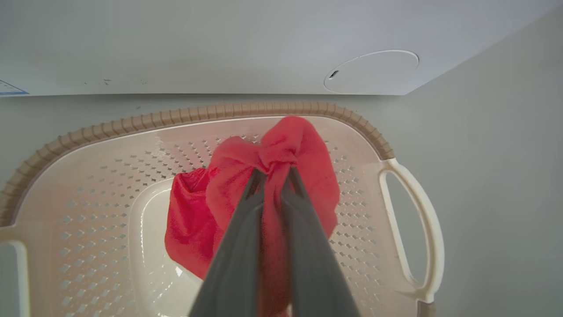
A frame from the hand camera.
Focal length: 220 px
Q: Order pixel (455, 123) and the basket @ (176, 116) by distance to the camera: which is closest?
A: The basket @ (176, 116)
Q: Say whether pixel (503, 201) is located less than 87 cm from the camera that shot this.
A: Yes
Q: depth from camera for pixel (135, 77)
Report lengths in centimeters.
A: 25 cm
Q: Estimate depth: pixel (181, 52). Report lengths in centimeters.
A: 22 cm
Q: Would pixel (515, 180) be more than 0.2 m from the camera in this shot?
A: Yes
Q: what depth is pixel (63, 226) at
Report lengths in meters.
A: 0.17 m
